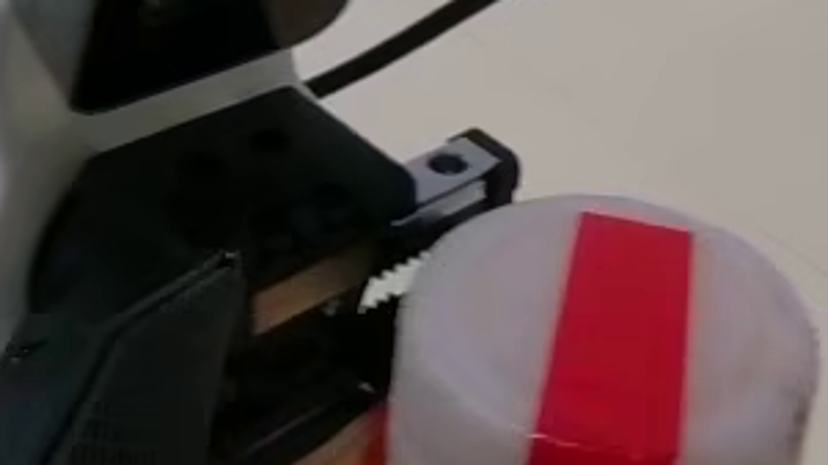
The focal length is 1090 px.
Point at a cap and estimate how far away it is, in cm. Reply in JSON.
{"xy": [606, 359], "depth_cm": 8.9}
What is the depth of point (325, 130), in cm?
15.6
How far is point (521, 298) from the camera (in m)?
0.095
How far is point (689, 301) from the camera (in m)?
0.096
